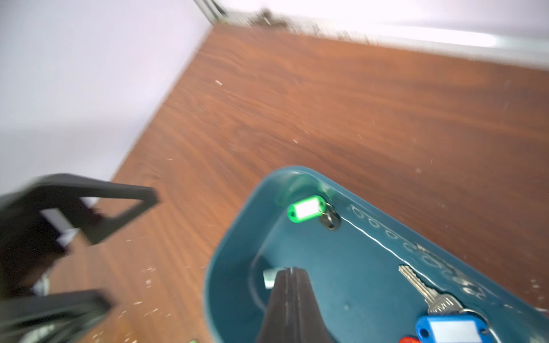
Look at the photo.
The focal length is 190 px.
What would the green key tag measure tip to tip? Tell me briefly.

close to 49 mm

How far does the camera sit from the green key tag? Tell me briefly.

Roughly 220 mm.

